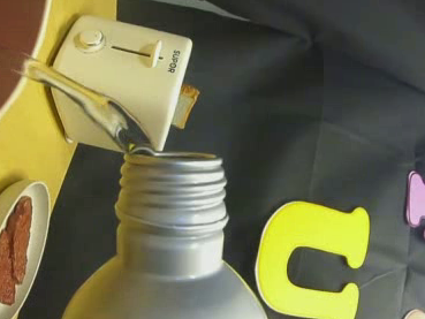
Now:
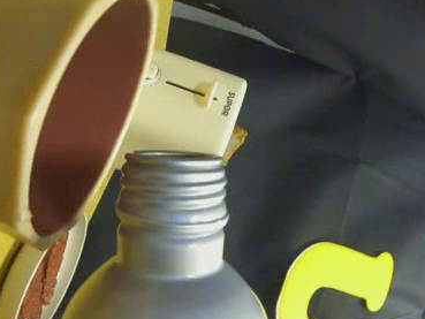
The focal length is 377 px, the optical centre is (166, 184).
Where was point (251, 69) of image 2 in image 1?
[204, 37]
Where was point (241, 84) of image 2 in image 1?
[185, 43]
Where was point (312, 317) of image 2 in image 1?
[293, 278]
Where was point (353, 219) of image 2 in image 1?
[321, 176]
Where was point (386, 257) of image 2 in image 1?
[360, 212]
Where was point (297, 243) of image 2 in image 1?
[268, 204]
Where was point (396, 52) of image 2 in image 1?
[349, 11]
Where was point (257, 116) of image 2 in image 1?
[213, 80]
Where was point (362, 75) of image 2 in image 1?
[317, 36]
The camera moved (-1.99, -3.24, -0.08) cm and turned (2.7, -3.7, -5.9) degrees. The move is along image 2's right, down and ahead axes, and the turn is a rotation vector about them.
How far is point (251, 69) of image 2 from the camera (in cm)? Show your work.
In image 1: (204, 37)
Lens distortion: too large to triangulate
Depth ≈ 86.9 cm
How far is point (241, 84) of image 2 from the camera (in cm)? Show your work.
In image 1: (185, 43)
Lens distortion: too large to triangulate
Depth ≈ 46.2 cm
